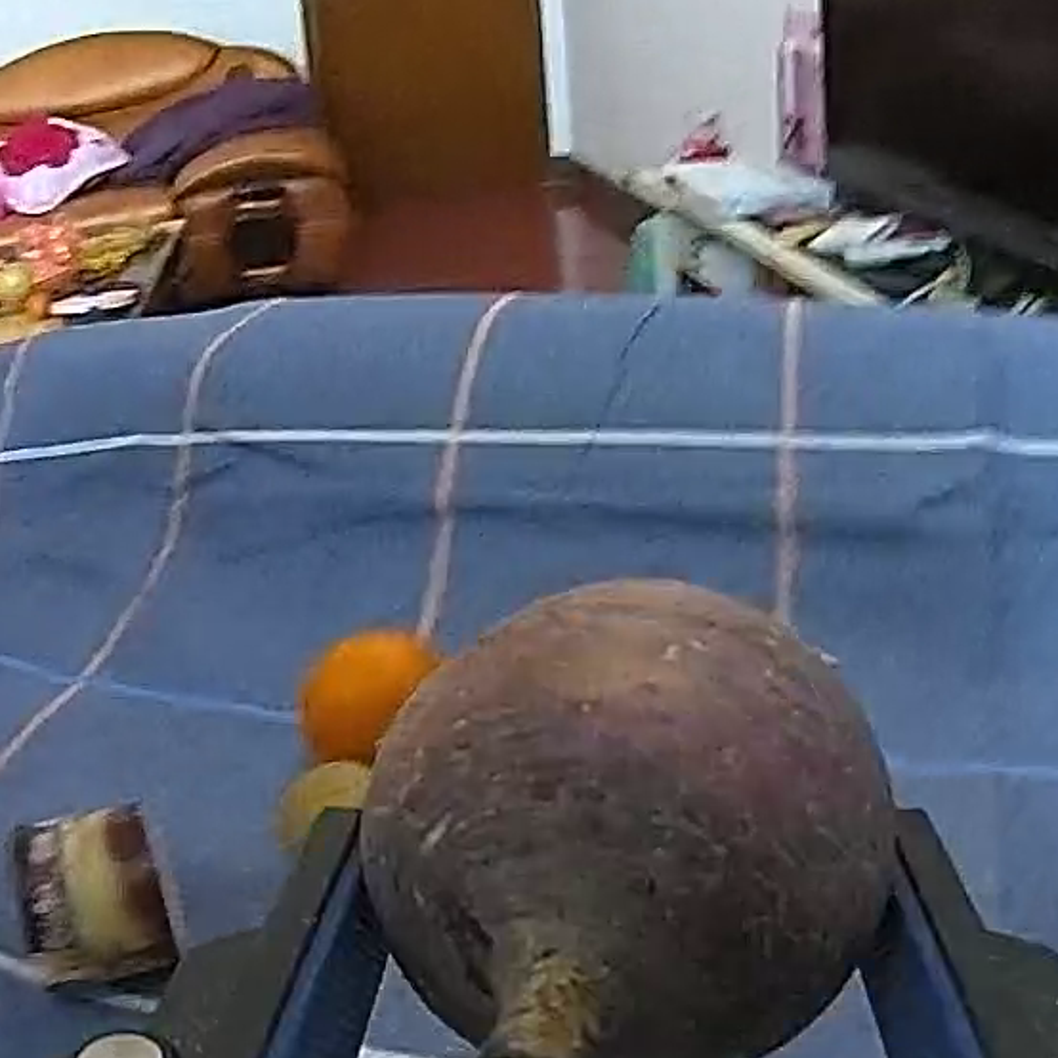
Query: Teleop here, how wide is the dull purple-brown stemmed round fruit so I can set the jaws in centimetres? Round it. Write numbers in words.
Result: Five centimetres
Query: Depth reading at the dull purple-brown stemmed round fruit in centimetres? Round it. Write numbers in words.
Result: Nine centimetres
